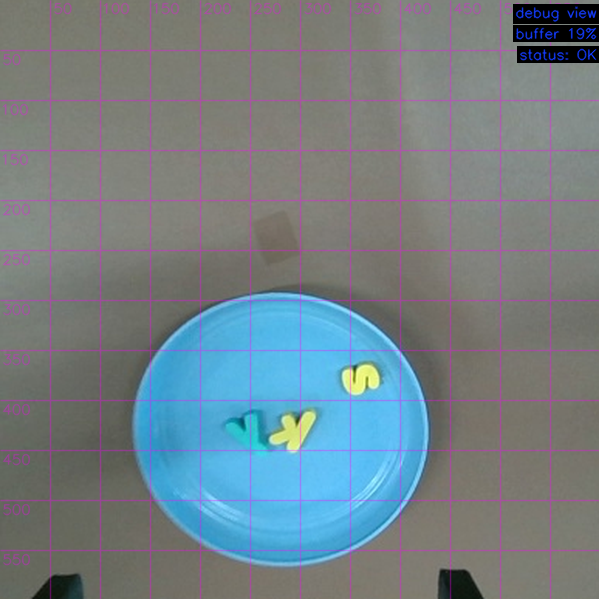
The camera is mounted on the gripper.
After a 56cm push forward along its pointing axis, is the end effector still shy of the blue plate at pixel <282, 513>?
No.
